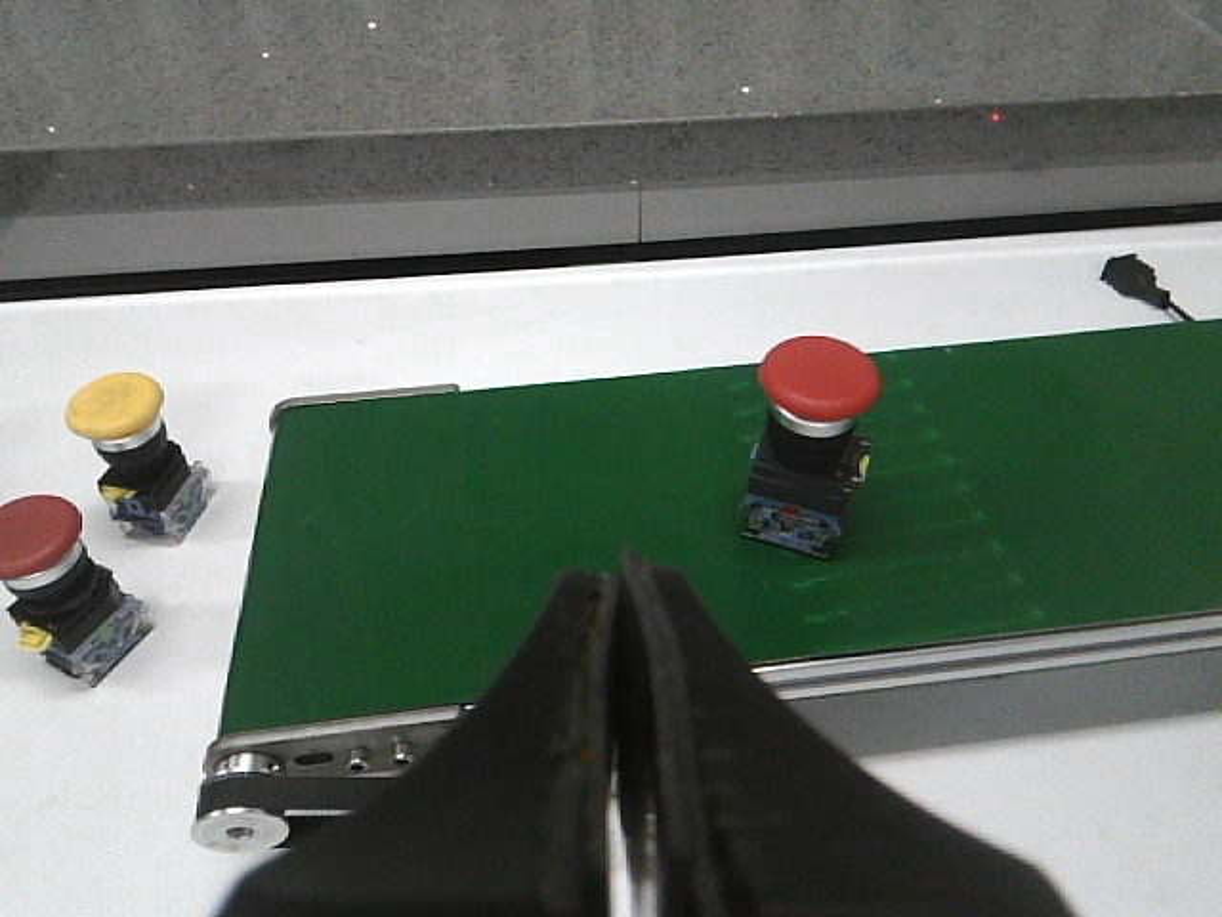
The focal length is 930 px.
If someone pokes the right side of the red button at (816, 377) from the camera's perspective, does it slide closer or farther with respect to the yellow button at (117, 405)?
closer

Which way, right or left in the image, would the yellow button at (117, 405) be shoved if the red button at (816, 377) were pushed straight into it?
left

